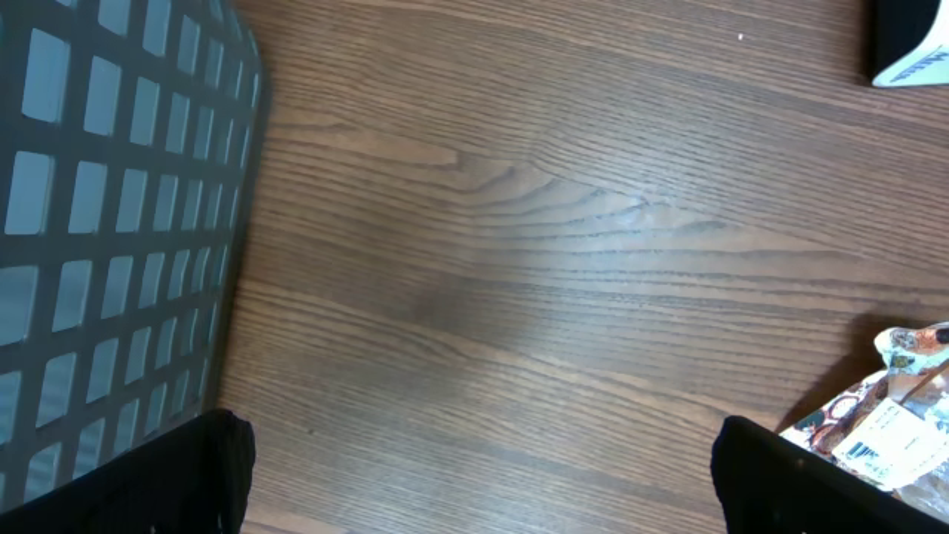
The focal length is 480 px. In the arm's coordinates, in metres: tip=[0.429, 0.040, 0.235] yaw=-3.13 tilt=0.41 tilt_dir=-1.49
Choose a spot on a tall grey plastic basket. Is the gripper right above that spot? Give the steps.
Tall grey plastic basket: at (134, 86)
Spot straight below the gripper: (484, 300)
Gap right in the picture ~ -0.139 m
Gap up in the picture ~ 0.100 m
Picture right, in the arm's axes = (cos(yaw), sin(yaw)) = (cos(-3.13), sin(-3.13)) = (-1.000, -0.012)
Picture up, in the arm's axes = (-sin(yaw), cos(yaw)) = (0.012, -1.000)
Move = gap right * picture right + gap up * picture up = -0.139 * (-1.000, -0.012) + 0.100 * (0.012, -1.000) = (0.140, -0.098) m
New position = tip + move = (0.429, 0.040) + (0.140, -0.098) = (0.569, -0.058) m
Distance to move = sqrt(0.140**2 + (-0.098)**2) = 0.171 m
Lined up (within 0.02 m)? 0.171 >= 0.02, so no
